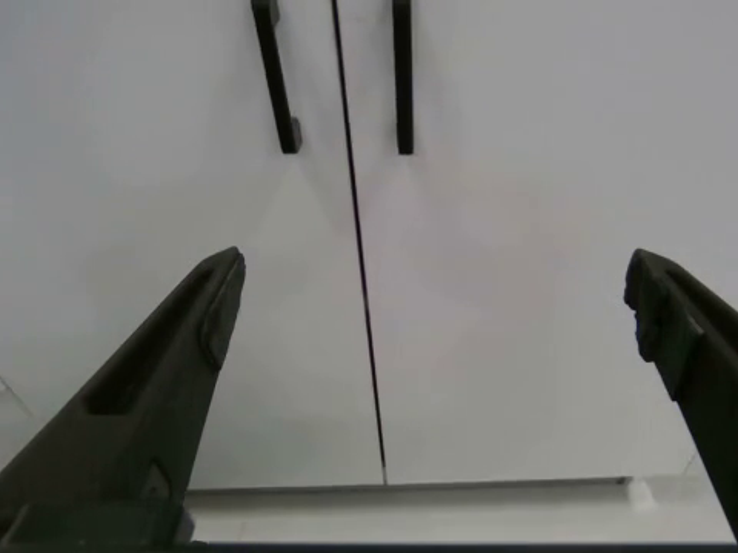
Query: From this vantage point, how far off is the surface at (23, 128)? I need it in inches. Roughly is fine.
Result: The depth is 14in.
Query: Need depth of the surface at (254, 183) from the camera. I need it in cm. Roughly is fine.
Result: Estimated at 38cm.
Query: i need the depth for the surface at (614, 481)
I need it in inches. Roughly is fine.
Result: Roughly 26in from the viewpoint.
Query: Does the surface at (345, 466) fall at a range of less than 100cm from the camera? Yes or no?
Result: yes
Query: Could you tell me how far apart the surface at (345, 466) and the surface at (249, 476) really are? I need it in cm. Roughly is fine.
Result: approx 13cm
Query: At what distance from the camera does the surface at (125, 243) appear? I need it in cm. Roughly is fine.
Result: I'd estimate 42cm.
